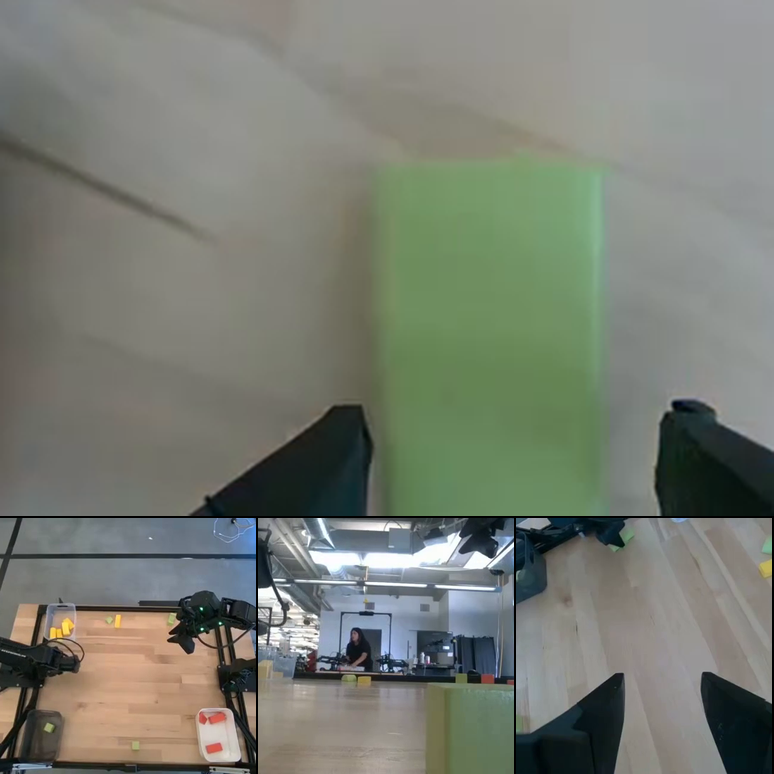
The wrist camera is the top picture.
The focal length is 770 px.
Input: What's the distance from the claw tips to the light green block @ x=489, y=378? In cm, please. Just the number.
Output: 1.2
